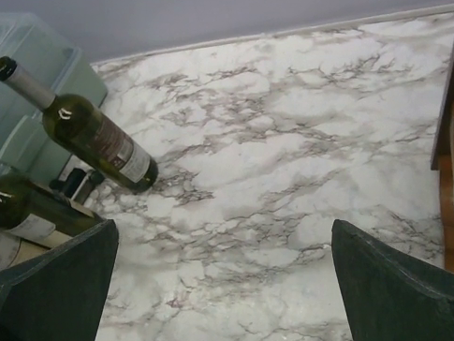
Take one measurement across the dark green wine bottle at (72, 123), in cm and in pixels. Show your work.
Physical size ≈ 7.1 cm
Endpoints: (58, 143), (89, 101)
Size in pixels = √((89 - 58)² + (143 - 101)²) = 52 px
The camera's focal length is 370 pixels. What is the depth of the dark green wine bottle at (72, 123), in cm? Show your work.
Distance from the camera = focal length × physical size / size in pixels = 370 × 7.1 / 52 = 50.5 cm
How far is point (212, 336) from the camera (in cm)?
49.1
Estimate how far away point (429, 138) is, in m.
0.50
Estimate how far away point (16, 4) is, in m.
0.74
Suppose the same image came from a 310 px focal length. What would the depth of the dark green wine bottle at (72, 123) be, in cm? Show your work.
Distance from the camera = focal length × physical size / size in pixels = 310 × 7.1 / 52 = 42.3 cm
